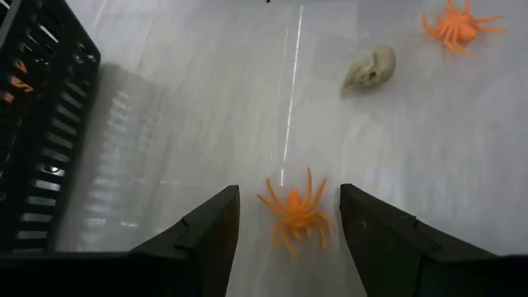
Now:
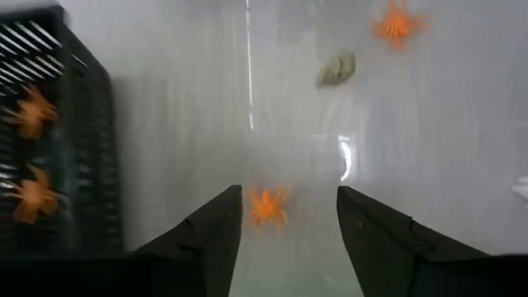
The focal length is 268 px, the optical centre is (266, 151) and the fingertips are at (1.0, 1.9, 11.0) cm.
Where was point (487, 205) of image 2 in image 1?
out of view
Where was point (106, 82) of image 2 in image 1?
[93, 58]
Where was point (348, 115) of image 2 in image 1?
[382, 129]
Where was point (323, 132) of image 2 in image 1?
[344, 150]
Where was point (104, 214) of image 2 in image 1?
[25, 211]
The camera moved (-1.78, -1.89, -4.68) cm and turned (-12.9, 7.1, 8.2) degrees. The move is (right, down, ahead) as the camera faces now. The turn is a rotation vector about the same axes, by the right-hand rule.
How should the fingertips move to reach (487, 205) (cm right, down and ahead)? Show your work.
Match in image 1: out of view, so can't triangulate
Depth ≈ 15.2 cm
Right of the camera ≈ 12.7 cm
Down from the camera ≈ 3.1 cm
Offset = (right, down, depth) − fingertips = (12.7, 3.1, 15.2) − (1.0, 1.9, 11.0) = (11.7, 1.2, 4.2) cm
Between the fingers? no
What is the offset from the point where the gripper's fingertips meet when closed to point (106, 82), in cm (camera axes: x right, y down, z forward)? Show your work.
Match in image 1: (93, 58)
Lens distortion: small
Corrected for the turn = (93, 58) rotated by (12.9, -7.1, -8.2) degrees = (-1, 4)
Disparity in x = -1 − 106 = -107 px
Pixels from centre = -1 − 266 = -267 px
Depth = (focal length × move right − pixels from centre × move ahead) ÷ disparity = (268 × (-1.78) − (-267) × (-4.68)) ÷ (-107) = (-477.04 − 1249.56) ÷ (-107) = -1726.6 ÷ (-107) = 16.1 cm
Right of the camera = (x − centre x) × depth ÷ focal length = (106 − 266) × 16.1 ÷ 268 = -9.6 cm
Down from the camera = (y − centre y) × depth ÷ focal length = (82 − 151) × 16.1 ÷ 268 = -4.1 cm
Offset = (right, down, depth) − fingertips = (-9.6, -4.1, 16.1) − (1.0, 1.9, 11.0) = (-10.6, -6.0, 5.1) cm
Between the fingers? no
